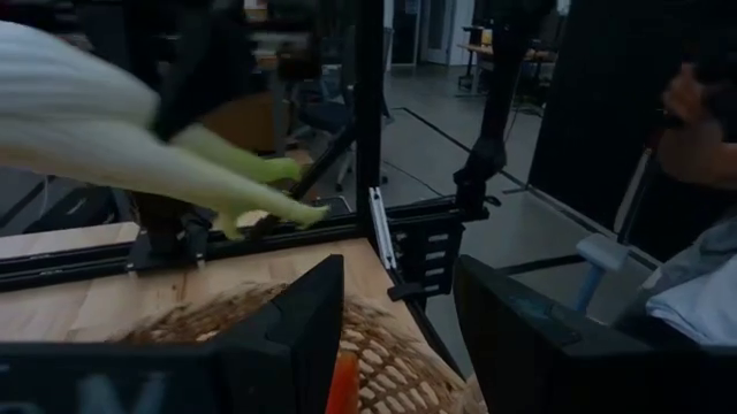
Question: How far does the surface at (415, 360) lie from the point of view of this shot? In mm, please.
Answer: 219 millimetres

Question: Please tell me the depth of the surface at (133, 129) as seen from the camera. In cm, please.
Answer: 18.6 centimetres

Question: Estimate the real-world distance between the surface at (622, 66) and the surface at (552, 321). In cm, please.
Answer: 273.1 centimetres

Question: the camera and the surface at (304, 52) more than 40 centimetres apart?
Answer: no

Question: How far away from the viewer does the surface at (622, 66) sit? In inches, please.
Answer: 86.5 inches

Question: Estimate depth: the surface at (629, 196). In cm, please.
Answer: 226.2 centimetres

